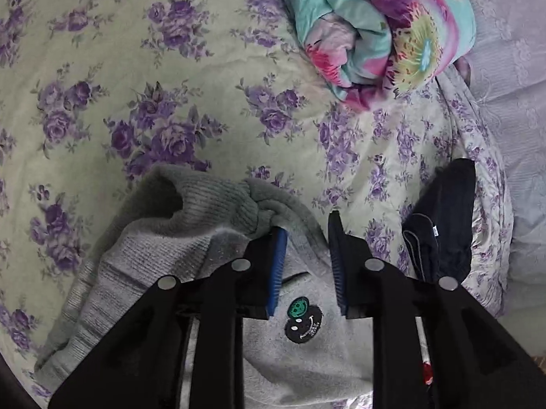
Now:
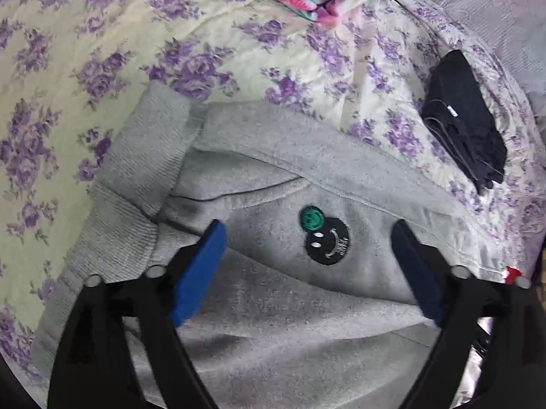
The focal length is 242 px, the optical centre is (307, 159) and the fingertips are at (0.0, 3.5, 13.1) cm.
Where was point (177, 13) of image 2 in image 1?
[177, 40]
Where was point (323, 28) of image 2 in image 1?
[347, 112]
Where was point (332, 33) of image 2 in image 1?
[354, 122]
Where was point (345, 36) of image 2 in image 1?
[366, 126]
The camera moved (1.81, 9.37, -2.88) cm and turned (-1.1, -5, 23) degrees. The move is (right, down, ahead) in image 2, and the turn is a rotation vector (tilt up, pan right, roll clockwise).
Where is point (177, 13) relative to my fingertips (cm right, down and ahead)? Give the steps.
In image 1: (177, 40)
Lens distortion: too large to triangulate
Depth by eye ≈ 17.3 cm
Right of the camera ≈ -12.4 cm
Down from the camera ≈ -13.9 cm
From the fingertips = (right, down, depth) - fingertips = (-12.4, -13.9, 17.3) - (0.0, 3.5, 13.1) = (-12.4, -17.4, 4.2) cm
Between the fingers? no
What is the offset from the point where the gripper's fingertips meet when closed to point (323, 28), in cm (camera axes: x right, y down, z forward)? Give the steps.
In image 1: (347, 112)
Lens distortion: too large to triangulate
Depth by eye ≈ 26.6 cm
Right of the camera ≈ 2.0 cm
Down from the camera ≈ -16.1 cm
From the fingertips = (right, down, depth) - fingertips = (2.0, -16.1, 26.6) - (0.0, 3.5, 13.1) = (2.0, -19.6, 13.5) cm
Between the fingers? no
